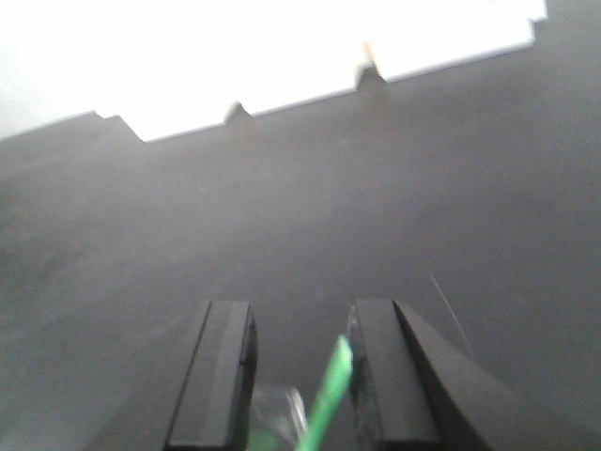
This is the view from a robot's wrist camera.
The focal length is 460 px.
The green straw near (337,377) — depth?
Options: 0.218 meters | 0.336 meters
0.218 meters
